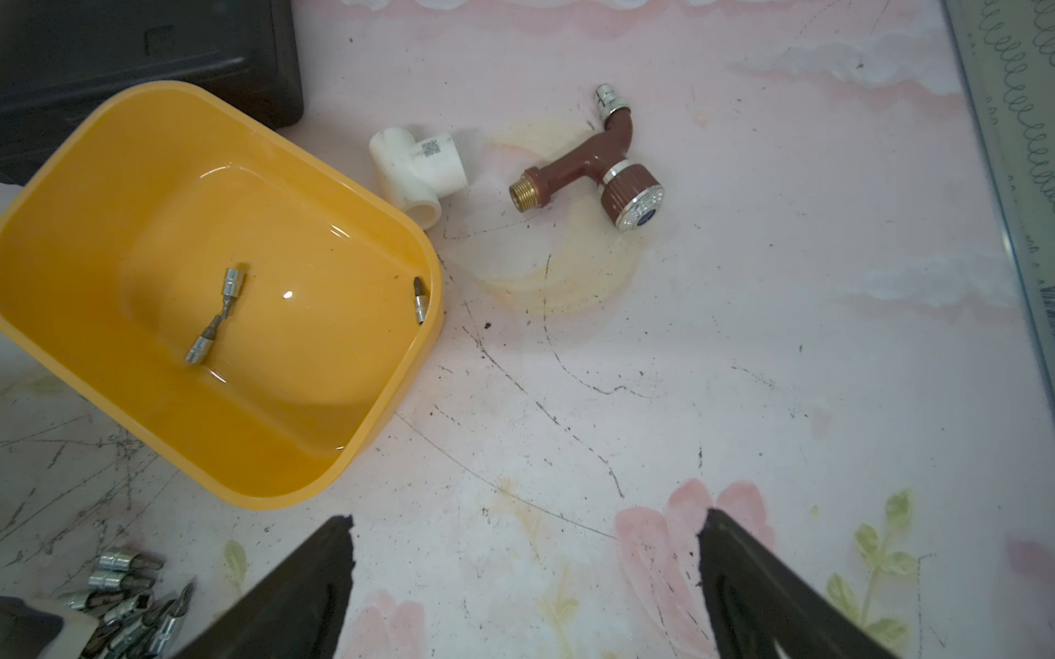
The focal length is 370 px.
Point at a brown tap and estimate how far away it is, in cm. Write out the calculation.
Position in the image: (632, 190)
Endpoints: (569, 152), (647, 221)
Span in the image = √((647 − 569)² + (221 − 152)²) = 104 px
True span ≈ 7.3 cm
Distance from the camera = focal length × true span ÷ span in the image = 370 × 7.3 ÷ 104 = 26.0 cm
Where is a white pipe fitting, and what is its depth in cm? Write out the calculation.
Position in the image: (419, 170)
Endpoints: (381, 187), (460, 161)
Span in the image = √((460 − 381)² + (187 − 161)²) = 83 px
True span ≈ 5.7 cm
Distance from the camera = focal length × true span ÷ span in the image = 370 × 5.7 ÷ 83 = 25.4 cm
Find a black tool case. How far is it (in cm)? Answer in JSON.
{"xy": [250, 72], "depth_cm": 24.2}
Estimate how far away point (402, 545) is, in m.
0.239
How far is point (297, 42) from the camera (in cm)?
31.0
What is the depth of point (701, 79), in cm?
30.4
